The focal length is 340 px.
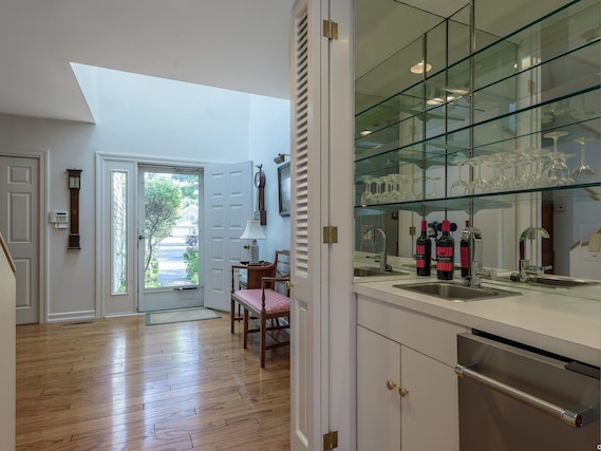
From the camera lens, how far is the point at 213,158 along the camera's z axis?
4963mm

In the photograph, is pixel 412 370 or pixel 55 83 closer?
pixel 412 370

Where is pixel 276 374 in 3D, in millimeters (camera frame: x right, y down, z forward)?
(-198, 1214, 2771)

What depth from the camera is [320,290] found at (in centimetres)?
156

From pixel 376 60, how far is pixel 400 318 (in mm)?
1523

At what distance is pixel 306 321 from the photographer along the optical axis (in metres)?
1.59

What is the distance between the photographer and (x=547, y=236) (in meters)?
1.57

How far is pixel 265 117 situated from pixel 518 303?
3.99 m

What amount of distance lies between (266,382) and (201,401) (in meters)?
0.51

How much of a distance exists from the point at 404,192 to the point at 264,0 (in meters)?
1.44

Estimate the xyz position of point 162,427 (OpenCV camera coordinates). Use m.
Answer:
(-0.83, 1.21, 2.04)

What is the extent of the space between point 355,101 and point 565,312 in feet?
3.92

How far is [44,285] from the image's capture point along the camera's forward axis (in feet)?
13.6

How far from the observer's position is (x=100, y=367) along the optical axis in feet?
9.50

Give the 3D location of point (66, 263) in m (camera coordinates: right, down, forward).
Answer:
(-2.94, 0.48, 4.24)

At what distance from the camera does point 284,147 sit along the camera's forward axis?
4050 mm

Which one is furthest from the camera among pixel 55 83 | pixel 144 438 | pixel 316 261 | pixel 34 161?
pixel 34 161

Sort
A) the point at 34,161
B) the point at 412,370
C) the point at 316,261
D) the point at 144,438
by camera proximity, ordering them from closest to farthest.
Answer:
the point at 412,370
the point at 316,261
the point at 144,438
the point at 34,161

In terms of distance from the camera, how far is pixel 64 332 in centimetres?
382

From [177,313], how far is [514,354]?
174 inches

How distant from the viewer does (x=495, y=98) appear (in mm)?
1793

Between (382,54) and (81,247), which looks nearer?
(382,54)

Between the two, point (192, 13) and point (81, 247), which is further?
point (81, 247)
